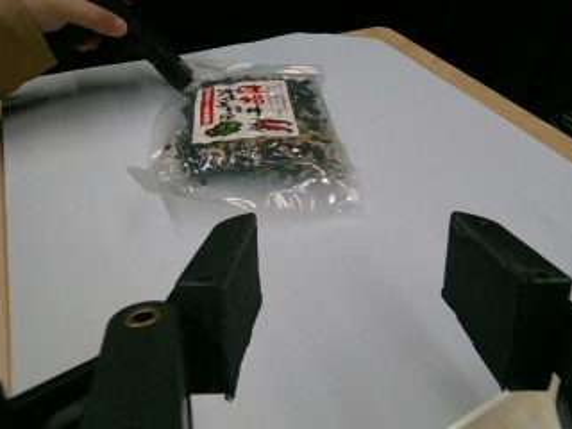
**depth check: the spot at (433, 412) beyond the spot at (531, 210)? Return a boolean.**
False

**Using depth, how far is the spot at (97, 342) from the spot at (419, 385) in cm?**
20.5 cm

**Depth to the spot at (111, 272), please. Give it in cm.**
29.6 cm

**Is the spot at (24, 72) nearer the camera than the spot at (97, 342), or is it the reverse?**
The spot at (97, 342)

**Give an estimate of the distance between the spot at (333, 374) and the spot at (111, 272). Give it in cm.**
17.6 cm

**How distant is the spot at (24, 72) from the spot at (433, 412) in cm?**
46.6 cm

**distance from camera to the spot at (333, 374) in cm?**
23.8 cm

